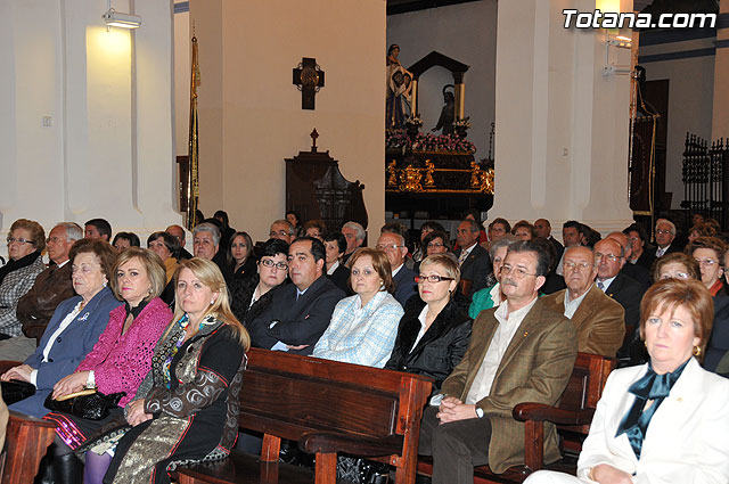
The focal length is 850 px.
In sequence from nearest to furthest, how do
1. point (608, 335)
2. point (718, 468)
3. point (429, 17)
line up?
point (718, 468) < point (608, 335) < point (429, 17)

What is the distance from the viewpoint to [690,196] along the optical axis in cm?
1590

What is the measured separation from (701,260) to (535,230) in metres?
3.43

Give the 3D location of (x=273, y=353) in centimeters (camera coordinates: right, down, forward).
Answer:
(-40, 49, 372)

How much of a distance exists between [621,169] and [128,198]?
5.38 metres

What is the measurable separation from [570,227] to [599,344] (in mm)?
4050

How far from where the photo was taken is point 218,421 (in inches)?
136

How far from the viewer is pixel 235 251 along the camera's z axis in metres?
6.86

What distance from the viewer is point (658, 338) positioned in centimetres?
277

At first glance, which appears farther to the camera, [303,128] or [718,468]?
[303,128]

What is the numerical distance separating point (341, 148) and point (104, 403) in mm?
10170

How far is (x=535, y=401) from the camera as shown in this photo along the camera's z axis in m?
3.52

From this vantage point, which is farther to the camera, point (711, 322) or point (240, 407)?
point (240, 407)

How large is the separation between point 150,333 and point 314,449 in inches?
49.7

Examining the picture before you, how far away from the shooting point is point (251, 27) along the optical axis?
12727mm

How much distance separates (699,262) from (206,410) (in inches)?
117

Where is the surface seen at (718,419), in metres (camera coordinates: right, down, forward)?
(1.12, 0.56, 2.69)

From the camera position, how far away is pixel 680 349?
2.77 meters

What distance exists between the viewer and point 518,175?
8.99 metres

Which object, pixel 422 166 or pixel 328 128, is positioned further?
pixel 422 166

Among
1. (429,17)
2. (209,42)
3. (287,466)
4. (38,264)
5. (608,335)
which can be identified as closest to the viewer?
(287,466)

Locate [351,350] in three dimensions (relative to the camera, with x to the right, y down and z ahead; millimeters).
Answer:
(-64, 532, 4164)

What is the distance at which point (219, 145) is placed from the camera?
1254 centimetres
